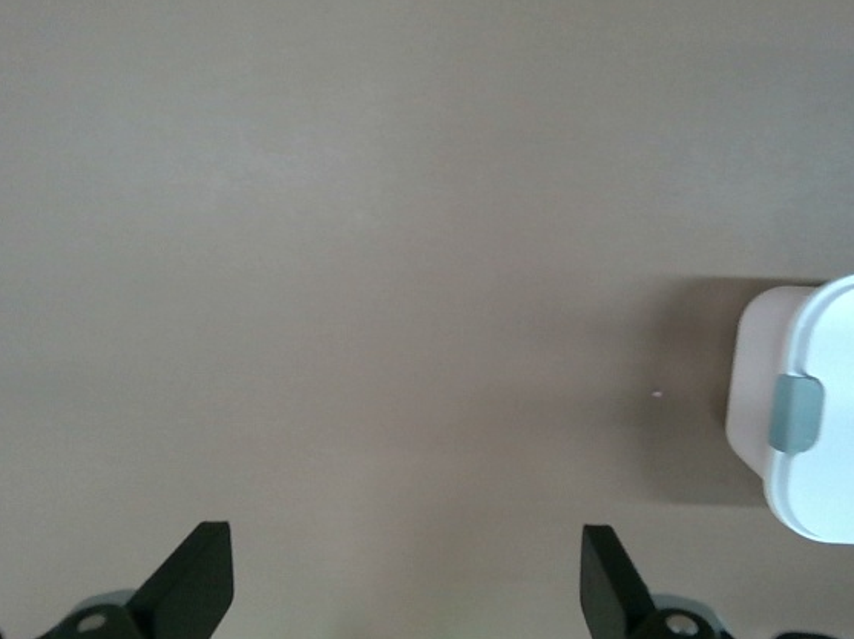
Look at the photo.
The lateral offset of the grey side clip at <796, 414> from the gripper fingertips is 30.0 centimetres right.
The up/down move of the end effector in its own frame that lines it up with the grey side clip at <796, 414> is 3.3 centimetres down.
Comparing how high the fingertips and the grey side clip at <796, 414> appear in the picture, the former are lower.
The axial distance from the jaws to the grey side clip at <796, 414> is 31.9 centimetres.
